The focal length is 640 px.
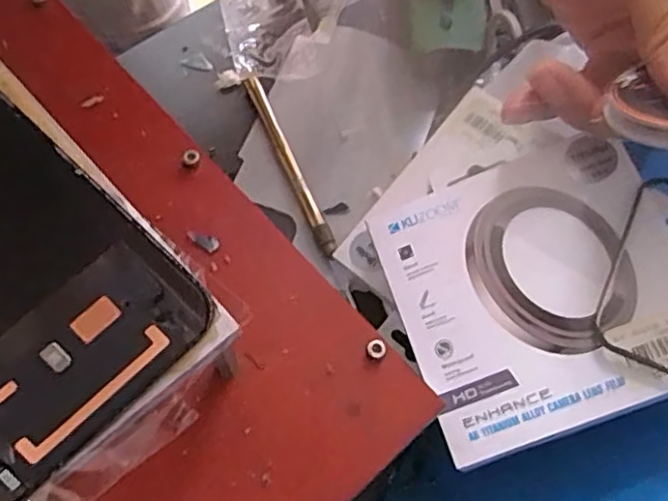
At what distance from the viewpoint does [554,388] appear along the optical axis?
221 millimetres

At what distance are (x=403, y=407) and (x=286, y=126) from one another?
18.4 cm

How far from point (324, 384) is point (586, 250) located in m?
0.108

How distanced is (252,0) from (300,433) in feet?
0.906

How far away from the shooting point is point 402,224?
0.847ft

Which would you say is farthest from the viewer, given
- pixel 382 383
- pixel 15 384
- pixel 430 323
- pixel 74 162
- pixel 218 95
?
pixel 218 95

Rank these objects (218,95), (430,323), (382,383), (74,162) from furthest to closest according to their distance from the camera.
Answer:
(218,95), (430,323), (382,383), (74,162)

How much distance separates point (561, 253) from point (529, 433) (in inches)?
2.64

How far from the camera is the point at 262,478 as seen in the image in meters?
0.201

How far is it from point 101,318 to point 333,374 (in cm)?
8.4

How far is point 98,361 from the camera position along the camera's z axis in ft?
0.504

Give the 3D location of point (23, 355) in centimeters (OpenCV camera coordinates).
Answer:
(-7.1, 2.4, 15.1)

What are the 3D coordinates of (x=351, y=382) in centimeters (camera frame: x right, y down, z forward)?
(0.6, 4.4, 21.3)

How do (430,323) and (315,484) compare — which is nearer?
(315,484)

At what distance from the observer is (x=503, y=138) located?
0.926 feet

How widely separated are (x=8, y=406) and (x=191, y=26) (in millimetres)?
281

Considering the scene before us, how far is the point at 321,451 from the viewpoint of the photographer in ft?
0.669

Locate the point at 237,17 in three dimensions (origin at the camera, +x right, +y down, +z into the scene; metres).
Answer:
(-0.055, -0.134, 0.380)

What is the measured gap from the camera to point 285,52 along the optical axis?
0.368m

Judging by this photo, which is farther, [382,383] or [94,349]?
[382,383]

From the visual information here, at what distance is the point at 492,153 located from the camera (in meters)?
0.280

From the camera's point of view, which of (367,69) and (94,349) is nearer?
(94,349)

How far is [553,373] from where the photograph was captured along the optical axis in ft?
0.730
